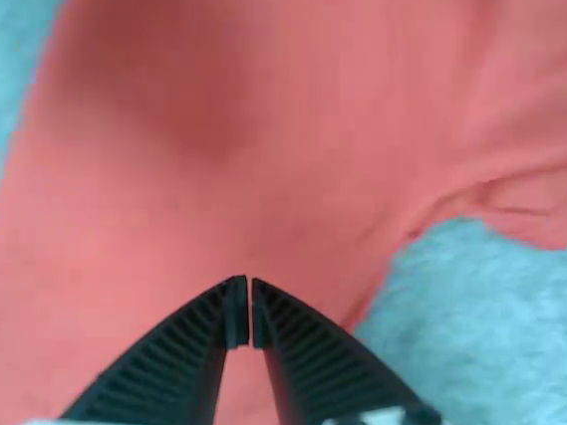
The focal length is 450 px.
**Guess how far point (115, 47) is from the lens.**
roughly 14.1 centimetres

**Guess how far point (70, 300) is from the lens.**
roughly 18.3 centimetres

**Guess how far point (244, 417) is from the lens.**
roughly 20.0 centimetres

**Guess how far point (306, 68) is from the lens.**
roughly 14.0 centimetres

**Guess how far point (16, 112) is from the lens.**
roughly 15.0 centimetres

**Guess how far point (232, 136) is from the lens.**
roughly 15.1 centimetres

